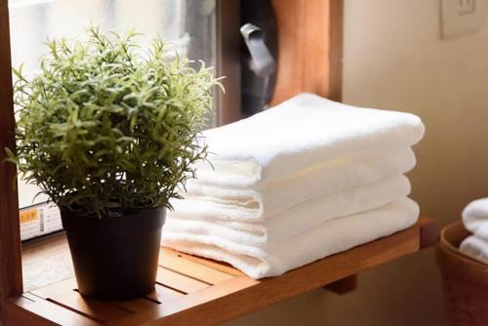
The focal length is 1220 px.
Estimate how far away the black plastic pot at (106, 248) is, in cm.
121.0
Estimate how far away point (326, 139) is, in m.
1.372
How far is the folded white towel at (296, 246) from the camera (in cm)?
135.7
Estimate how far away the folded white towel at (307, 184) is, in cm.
134.1
